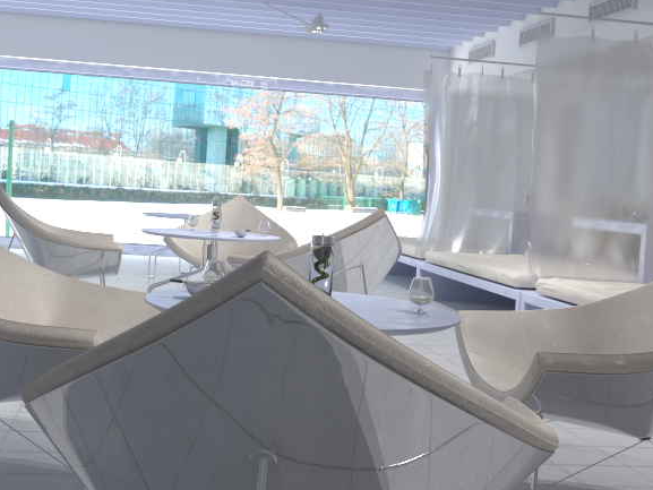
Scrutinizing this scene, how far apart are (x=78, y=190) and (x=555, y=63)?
7561mm

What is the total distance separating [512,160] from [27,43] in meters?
5.19

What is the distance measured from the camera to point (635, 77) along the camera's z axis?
241 inches

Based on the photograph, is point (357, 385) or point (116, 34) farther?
point (116, 34)

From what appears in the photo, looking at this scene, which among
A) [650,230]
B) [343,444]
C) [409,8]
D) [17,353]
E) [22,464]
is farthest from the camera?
[409,8]

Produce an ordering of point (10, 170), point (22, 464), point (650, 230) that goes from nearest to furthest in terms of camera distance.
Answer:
point (22, 464) < point (650, 230) < point (10, 170)

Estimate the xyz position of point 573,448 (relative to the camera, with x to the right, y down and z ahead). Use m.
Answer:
(0.85, 0.70, 3.54)

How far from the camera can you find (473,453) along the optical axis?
1432mm

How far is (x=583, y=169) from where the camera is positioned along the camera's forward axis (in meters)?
6.10

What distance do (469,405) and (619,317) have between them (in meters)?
2.02

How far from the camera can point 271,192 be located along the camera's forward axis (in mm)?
12589

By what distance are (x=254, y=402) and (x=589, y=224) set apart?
507cm

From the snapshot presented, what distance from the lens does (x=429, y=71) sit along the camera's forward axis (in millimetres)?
8164

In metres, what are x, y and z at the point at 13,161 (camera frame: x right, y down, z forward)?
(-3.79, -1.01, 11.98)

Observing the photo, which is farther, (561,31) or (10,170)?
(10,170)

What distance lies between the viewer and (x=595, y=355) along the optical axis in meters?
2.54

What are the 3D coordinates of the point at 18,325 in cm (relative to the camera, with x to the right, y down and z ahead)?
(-73, 19, 238)

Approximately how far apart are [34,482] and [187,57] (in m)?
8.29

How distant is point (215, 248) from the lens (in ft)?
19.4

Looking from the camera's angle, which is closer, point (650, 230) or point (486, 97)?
point (650, 230)

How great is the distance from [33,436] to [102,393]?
6.28 feet

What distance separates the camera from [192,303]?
1288 mm

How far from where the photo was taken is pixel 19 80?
39.1ft
